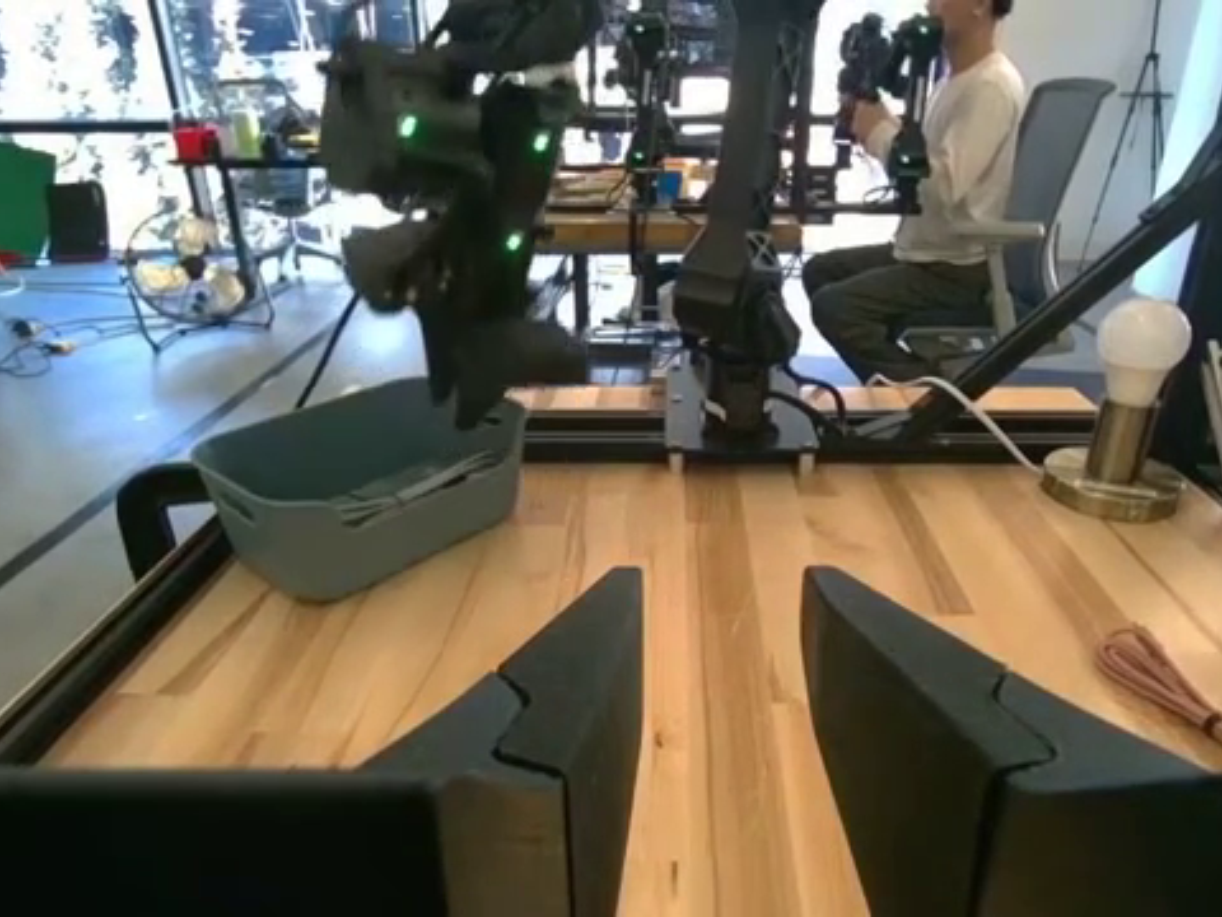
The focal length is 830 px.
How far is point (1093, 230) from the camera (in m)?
4.239
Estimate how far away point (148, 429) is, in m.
2.932
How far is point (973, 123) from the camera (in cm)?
184.9
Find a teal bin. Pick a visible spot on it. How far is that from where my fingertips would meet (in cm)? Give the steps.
Where the fingertips would meet: pixel (728, 611), depth ≈ 11.0 cm
Teal bin: pixel (350, 531), depth ≈ 49.8 cm
Ahead = object depth - fingertip depth = 49.8 - 11.0 = 38.8 cm
Right of the fingertips ≈ -19.3 cm
Down from the fingertips ≈ 2.0 cm
Distance = √(ahead² + right² + down²) = √(38.8² + (-19.3)² + 2.0²) = 43.4 cm
